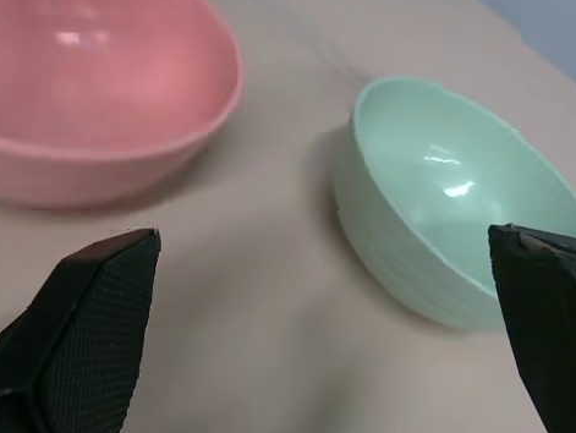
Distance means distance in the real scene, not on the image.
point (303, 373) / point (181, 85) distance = 14 cm.
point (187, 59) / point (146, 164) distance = 9 cm.
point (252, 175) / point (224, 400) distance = 11 cm.
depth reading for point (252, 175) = 23 cm.
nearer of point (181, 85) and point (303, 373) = Point (303, 373).
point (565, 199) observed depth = 25 cm.
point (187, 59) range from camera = 22 cm.
